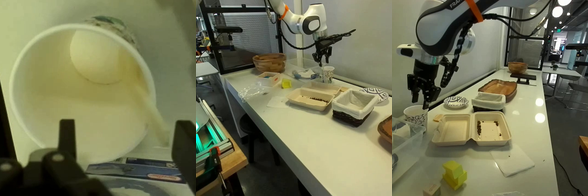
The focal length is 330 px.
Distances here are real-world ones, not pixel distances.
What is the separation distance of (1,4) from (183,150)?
22.5cm

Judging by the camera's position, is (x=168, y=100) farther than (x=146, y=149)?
No

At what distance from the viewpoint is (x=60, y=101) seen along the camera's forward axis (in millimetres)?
253

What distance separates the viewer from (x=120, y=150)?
21.1 cm

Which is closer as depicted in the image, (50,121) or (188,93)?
(50,121)

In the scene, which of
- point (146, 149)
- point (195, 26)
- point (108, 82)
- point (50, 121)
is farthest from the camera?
point (146, 149)

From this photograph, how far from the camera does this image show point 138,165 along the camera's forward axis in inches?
12.41

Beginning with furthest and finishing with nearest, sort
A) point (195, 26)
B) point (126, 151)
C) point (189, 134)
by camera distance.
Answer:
1. point (195, 26)
2. point (126, 151)
3. point (189, 134)

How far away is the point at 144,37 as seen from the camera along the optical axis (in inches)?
11.63

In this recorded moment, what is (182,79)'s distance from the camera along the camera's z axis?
30.4cm

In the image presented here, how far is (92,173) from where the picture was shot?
0.301 metres

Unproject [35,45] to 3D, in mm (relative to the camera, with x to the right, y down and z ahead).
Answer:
(-38, -32, 200)

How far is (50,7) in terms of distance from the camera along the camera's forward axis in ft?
0.981

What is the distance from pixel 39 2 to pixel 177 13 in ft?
0.391

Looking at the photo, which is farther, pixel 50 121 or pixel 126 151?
pixel 50 121

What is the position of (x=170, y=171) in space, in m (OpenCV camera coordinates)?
(0.064, 0.066, 0.307)

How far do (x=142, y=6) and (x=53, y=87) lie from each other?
0.339 ft

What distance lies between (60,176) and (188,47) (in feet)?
0.702

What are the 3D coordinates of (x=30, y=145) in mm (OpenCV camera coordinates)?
(-74, 51, 357)

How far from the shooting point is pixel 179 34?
290 mm

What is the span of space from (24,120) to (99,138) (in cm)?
5.2

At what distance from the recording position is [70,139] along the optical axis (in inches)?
5.56

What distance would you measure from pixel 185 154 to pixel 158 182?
0.478 ft
